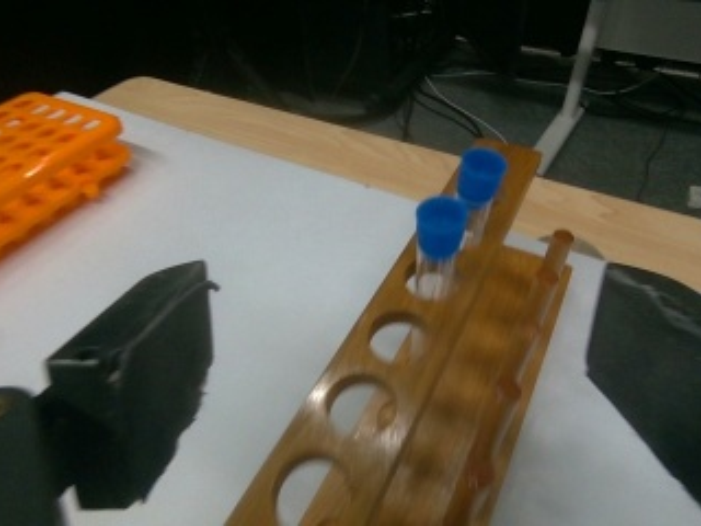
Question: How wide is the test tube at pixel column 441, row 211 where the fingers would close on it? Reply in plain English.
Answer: Close to 1.3 cm.

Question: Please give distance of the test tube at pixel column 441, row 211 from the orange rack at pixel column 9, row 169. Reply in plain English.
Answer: Roughly 33.6 cm in a straight line.

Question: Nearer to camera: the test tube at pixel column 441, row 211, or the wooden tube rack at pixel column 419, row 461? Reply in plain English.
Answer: That's the test tube.

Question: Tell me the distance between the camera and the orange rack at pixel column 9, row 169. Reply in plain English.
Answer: Close to 34.0 cm.

